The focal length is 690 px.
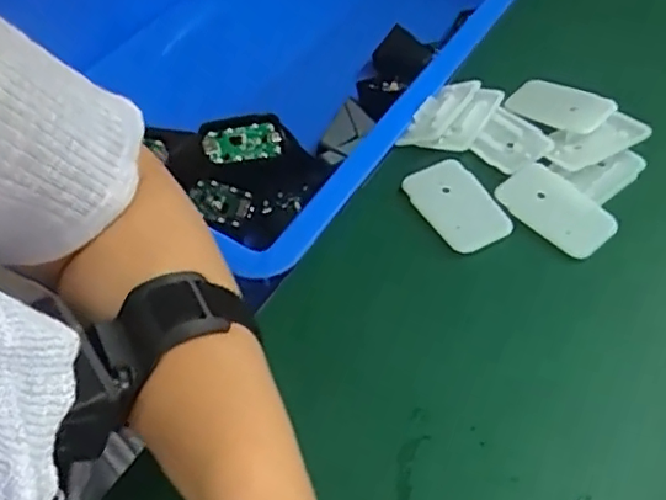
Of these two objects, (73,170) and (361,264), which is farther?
(361,264)

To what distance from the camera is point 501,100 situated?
461 millimetres

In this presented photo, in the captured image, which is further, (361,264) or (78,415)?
(361,264)

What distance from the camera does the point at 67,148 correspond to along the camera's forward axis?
0.914 ft

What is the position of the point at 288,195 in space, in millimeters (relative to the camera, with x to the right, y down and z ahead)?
(-36, -45, 563)

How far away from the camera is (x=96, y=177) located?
0.967ft

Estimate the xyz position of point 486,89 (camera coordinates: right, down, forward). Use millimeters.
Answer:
(104, -109, 462)

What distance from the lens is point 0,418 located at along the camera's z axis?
0.647 feet

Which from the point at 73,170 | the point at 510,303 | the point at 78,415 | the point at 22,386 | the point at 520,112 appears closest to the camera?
the point at 22,386

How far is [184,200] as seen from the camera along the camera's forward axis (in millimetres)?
339

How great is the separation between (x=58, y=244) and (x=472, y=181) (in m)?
0.247

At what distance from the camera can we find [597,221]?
40.2 cm

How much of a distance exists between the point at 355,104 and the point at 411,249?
9.48 inches

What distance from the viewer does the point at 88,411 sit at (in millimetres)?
254

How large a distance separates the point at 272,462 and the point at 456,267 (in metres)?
0.192

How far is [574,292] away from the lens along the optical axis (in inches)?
14.93

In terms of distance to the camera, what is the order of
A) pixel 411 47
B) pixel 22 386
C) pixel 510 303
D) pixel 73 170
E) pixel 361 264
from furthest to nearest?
pixel 411 47, pixel 361 264, pixel 510 303, pixel 73 170, pixel 22 386

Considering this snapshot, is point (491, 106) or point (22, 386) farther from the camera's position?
point (491, 106)

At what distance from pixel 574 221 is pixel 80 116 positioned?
277mm

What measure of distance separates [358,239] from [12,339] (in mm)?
257

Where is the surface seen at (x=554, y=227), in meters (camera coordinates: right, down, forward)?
(0.132, -0.014, 0.405)

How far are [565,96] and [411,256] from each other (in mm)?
164

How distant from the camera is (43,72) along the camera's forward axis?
0.914ft
